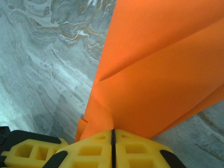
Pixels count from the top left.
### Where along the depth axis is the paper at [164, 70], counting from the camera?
66 mm

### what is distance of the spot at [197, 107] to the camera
64 mm

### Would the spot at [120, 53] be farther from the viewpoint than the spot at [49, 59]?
no

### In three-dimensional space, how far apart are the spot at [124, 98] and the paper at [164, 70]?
28 mm

